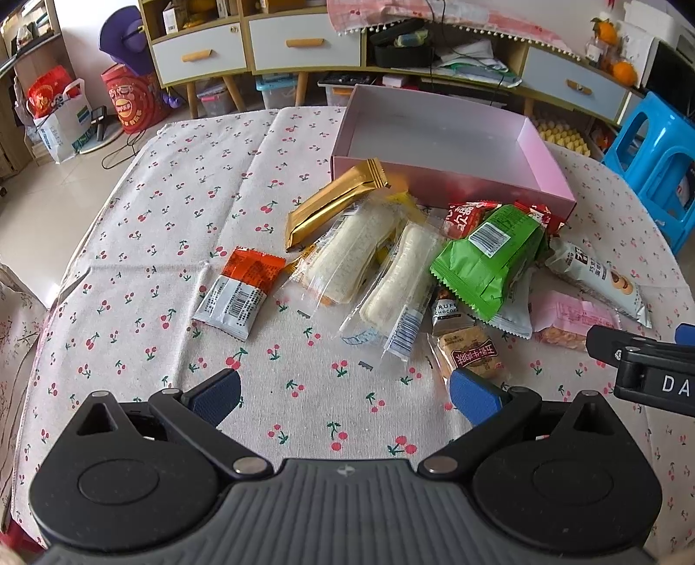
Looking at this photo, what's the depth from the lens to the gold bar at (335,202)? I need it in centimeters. 24.1
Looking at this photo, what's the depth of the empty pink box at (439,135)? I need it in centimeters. 38.0
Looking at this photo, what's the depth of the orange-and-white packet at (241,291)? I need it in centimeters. 23.7
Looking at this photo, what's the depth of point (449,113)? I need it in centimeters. 38.1
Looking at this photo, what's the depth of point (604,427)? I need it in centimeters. 6.4
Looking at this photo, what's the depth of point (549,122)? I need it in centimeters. 100.9
